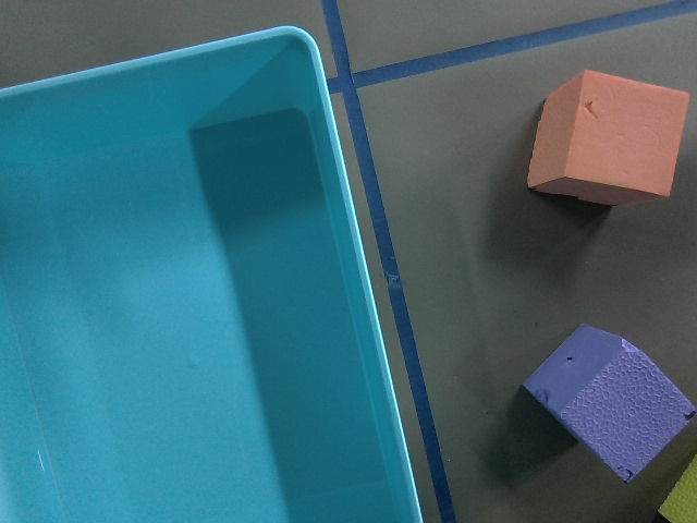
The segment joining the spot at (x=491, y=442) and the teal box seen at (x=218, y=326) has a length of 8.0 in.
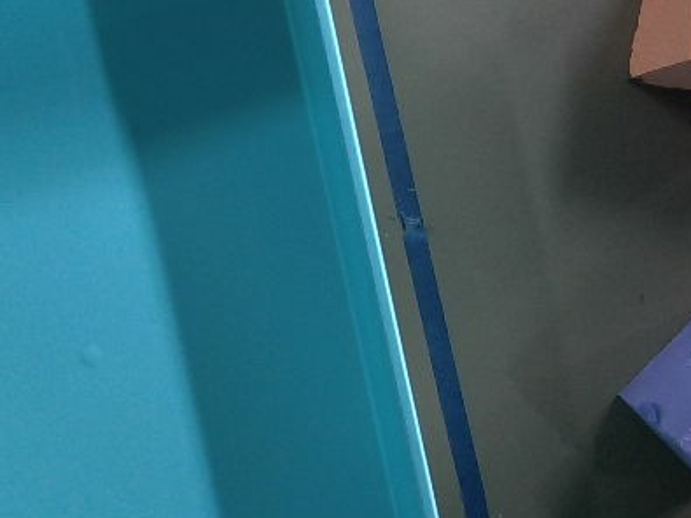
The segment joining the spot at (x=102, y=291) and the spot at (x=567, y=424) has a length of 8.0 in.
